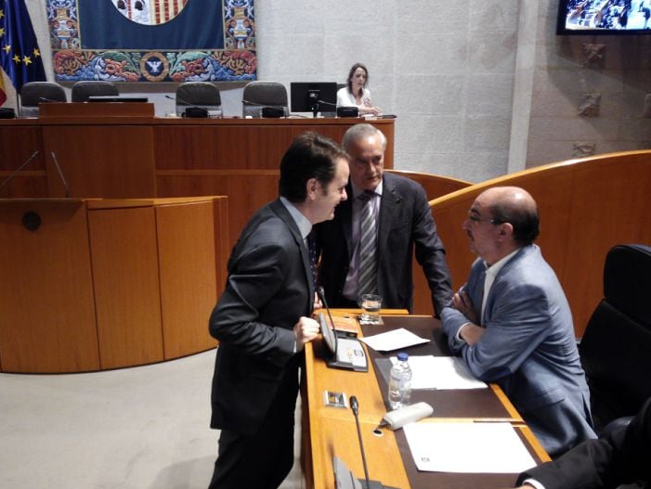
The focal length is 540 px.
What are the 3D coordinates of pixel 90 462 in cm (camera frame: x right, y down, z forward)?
(-115, 106, 265)

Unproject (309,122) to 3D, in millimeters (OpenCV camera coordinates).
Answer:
(-126, -973, 4311)

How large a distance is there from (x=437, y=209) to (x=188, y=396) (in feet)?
6.18

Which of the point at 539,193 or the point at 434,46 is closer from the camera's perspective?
the point at 539,193

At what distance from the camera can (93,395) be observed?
10.7ft

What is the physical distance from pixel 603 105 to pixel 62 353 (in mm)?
6029

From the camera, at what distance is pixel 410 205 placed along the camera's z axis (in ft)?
8.20

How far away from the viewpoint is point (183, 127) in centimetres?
426

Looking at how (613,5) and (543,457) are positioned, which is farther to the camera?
(613,5)

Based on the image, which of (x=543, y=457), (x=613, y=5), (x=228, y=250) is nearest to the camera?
(x=543, y=457)

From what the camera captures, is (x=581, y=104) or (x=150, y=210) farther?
(x=581, y=104)

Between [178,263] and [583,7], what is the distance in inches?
201

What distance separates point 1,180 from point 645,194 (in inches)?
180

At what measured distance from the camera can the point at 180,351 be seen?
3.69 metres

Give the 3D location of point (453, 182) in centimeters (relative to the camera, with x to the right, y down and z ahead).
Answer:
(108, -53, 461)

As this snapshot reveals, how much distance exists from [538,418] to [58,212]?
287 cm

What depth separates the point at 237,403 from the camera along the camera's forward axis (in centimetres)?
172

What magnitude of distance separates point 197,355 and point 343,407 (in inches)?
96.3

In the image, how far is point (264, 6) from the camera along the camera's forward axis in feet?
23.3

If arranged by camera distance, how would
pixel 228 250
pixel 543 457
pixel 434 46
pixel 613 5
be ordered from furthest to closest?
pixel 434 46, pixel 613 5, pixel 228 250, pixel 543 457

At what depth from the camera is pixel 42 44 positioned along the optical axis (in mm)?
7143

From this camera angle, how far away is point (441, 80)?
7206 mm

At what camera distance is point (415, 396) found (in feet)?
5.18
